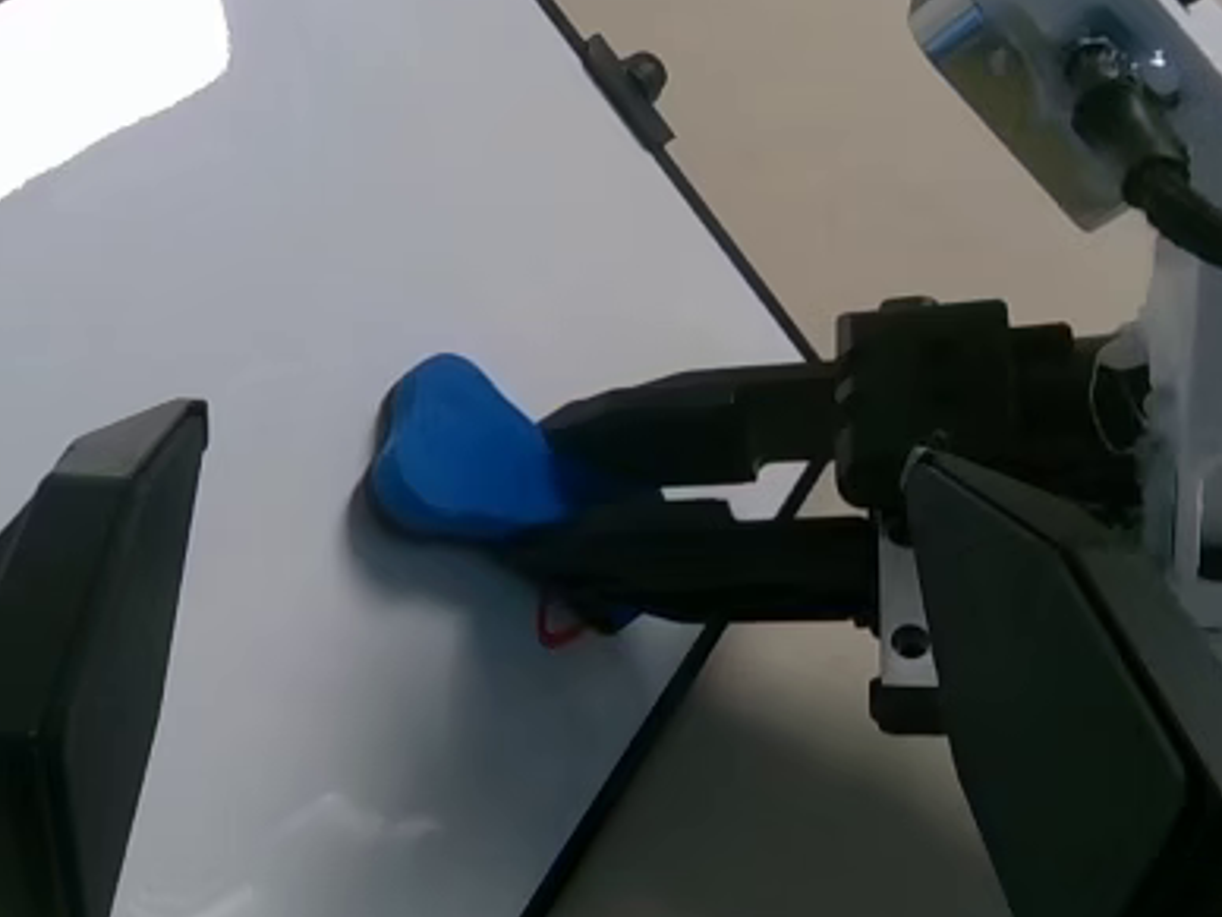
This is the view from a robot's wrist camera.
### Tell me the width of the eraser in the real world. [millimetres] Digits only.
44

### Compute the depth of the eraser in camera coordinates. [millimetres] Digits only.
285

